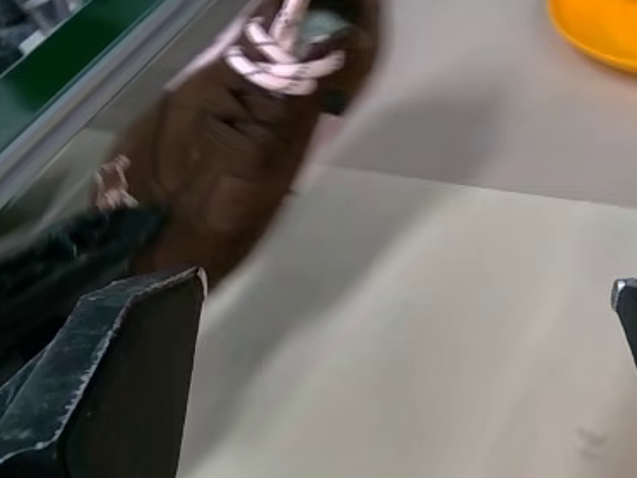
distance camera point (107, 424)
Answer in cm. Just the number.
6.7

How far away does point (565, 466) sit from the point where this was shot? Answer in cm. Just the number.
20.8

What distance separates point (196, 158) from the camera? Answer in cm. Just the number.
28.2

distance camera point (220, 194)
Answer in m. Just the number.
0.278

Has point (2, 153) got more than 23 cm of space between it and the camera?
Yep

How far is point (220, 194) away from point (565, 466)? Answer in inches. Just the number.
6.5

